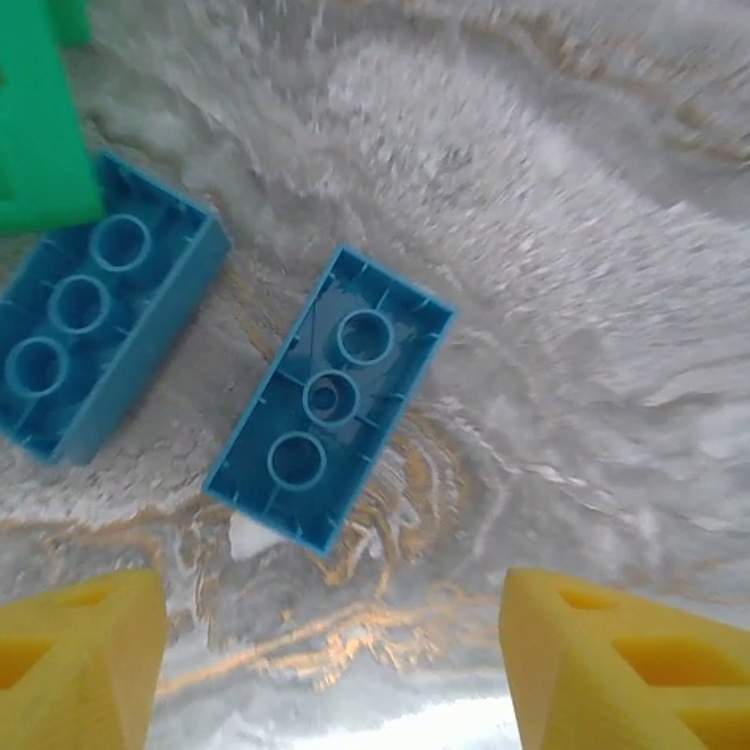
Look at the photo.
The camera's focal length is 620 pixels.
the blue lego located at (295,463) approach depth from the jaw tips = 5 cm
